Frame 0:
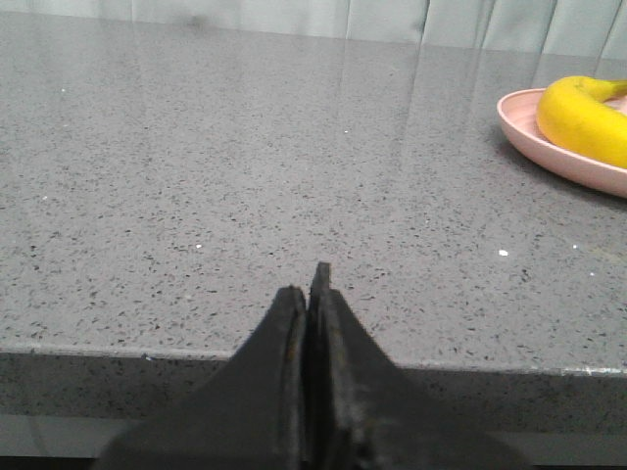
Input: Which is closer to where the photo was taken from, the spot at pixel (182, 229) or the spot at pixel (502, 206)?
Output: The spot at pixel (182, 229).
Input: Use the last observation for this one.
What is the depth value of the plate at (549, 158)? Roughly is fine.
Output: 326 mm.
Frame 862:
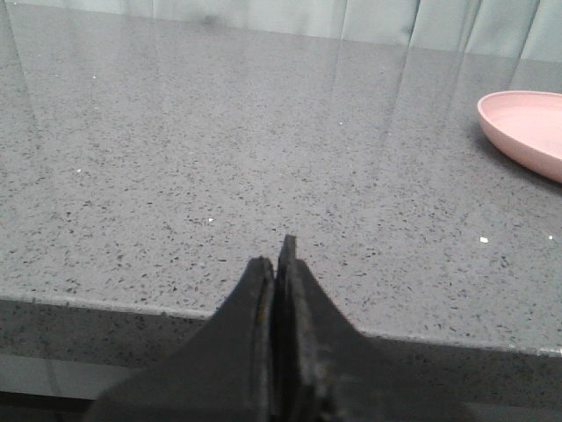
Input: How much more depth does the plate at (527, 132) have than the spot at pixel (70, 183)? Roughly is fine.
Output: 134 mm.
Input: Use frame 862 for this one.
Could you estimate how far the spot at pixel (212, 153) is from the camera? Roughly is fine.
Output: 319 mm.
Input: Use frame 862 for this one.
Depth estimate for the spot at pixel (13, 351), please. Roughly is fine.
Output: 192 mm.
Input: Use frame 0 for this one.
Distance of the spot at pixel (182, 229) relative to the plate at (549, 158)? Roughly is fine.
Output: 243 mm.
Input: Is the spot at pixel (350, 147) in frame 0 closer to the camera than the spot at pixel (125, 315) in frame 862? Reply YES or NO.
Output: NO.
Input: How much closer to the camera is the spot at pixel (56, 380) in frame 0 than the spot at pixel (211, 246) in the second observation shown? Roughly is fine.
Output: 42 mm.
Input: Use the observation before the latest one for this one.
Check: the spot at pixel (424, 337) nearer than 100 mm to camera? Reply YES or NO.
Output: NO.
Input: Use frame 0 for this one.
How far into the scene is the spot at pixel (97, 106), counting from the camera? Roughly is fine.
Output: 403 mm.
